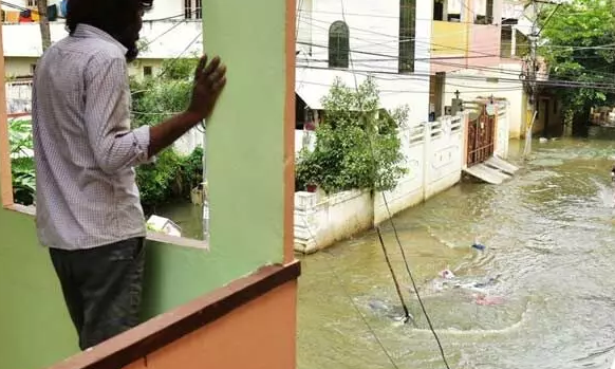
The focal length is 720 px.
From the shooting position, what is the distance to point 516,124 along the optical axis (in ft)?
87.4

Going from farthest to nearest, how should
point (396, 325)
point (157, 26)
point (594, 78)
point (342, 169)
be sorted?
point (594, 78) → point (157, 26) → point (342, 169) → point (396, 325)

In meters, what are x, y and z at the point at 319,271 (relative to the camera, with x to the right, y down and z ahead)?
(0.21, 1.52, 12.84)

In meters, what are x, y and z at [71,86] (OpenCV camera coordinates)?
(-0.59, -0.24, 1.77)

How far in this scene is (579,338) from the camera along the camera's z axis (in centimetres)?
1086

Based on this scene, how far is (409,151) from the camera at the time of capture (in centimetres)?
1622

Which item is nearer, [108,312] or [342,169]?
[108,312]

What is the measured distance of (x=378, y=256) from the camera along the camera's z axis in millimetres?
13556

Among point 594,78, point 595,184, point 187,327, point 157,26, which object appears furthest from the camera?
point 594,78

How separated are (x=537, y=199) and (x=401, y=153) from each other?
5329mm

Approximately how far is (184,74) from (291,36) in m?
13.1

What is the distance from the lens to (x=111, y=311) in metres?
1.97

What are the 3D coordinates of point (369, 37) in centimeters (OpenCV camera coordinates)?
(142, -339, 1641)

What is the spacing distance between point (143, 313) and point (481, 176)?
1832cm

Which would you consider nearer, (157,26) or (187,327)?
(187,327)

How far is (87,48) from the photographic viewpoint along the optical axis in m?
1.78

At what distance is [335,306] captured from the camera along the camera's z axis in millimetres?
11584

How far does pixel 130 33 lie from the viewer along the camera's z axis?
1.90 metres

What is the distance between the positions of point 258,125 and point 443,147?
16646 mm

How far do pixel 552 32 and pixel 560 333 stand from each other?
18.3m

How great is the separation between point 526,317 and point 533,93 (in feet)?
55.7

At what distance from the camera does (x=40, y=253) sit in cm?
230
